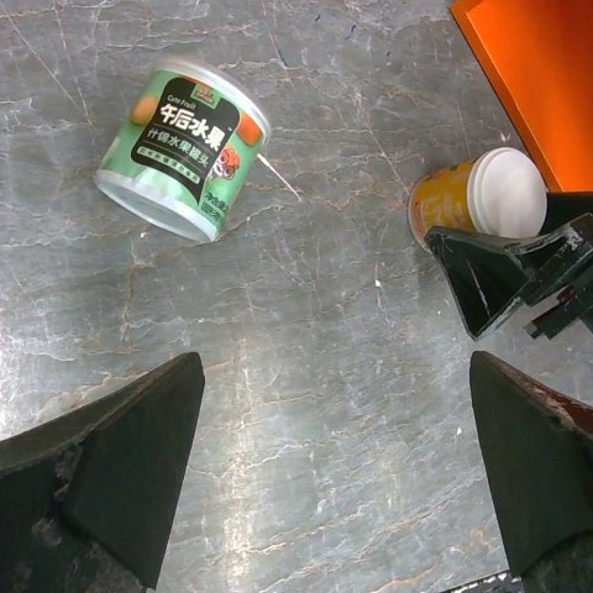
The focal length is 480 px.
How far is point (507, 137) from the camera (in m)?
0.413
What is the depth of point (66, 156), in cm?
25.4
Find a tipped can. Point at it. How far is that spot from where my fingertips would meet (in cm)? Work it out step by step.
Where the fingertips would meet: at (333, 358), depth ≈ 14.9 cm
Tipped can: at (183, 153), depth ≈ 22.0 cm
Forward = object depth - fingertip depth = 22.0 - 14.9 = 7.1 cm
Right of the fingertips ≈ -7.0 cm
Down from the fingertips ≈ -8.4 cm
Total distance = √(forward² + right² + down²) = √(7.1² + (-7.0)² + (-8.4)²) = 13.0 cm
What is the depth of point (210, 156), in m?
0.228
